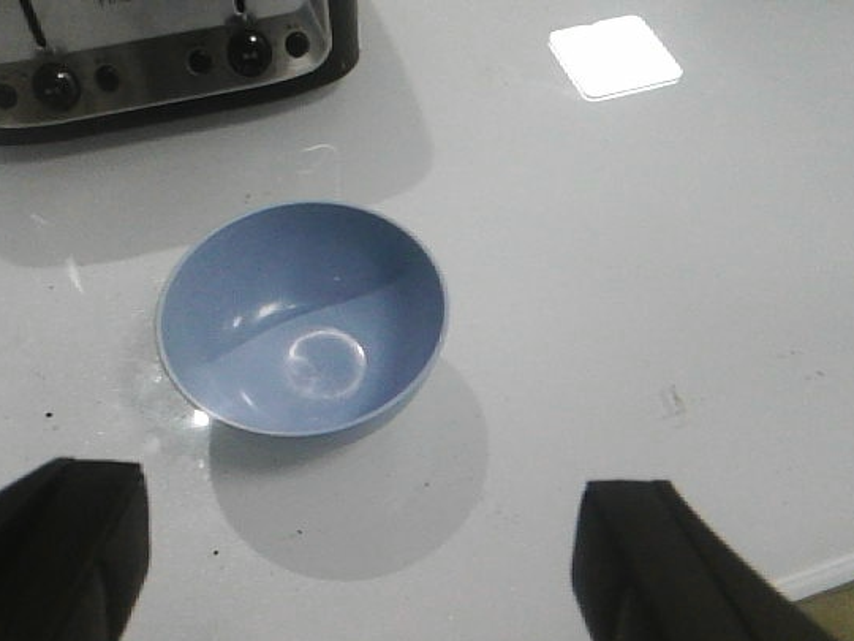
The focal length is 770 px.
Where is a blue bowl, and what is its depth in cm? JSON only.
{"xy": [302, 315], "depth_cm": 41.4}
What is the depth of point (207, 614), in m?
0.335
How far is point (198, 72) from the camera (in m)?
0.479
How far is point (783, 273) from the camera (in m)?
0.429
